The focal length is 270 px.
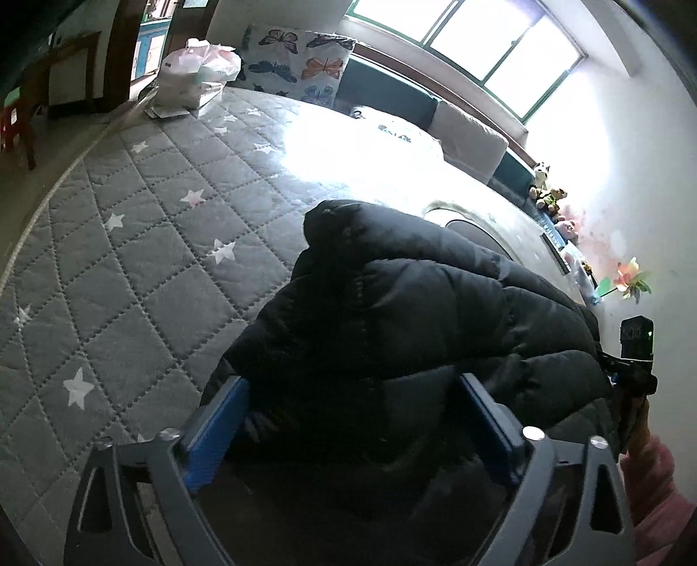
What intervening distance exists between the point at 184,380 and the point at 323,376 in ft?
0.38

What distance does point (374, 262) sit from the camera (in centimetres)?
15.2

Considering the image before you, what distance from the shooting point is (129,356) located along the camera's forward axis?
5.94 inches

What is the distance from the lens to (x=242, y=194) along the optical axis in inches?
11.24

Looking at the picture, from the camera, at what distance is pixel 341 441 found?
0.417 feet

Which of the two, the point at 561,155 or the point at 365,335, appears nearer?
the point at 365,335

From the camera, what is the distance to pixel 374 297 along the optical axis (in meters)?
0.14

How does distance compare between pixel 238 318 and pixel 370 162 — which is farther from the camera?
pixel 370 162

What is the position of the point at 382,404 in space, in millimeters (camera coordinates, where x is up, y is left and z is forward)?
(-52, -15, 126)

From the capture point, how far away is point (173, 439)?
6.2cm

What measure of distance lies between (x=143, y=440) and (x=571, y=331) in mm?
346

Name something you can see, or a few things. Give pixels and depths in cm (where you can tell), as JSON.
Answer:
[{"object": "black puffer jacket", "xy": [392, 305], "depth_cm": 13.7}, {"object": "butterfly-print pillow", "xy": [301, 65]}, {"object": "white plastic bag", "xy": [196, 74]}]

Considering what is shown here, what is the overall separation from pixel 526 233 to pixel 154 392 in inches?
37.80

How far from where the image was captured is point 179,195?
243mm

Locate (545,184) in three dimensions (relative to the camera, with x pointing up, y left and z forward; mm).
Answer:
(1225, -2062, 2113)

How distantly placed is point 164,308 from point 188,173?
192 mm

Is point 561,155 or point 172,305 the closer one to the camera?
point 172,305

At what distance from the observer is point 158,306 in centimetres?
18.2
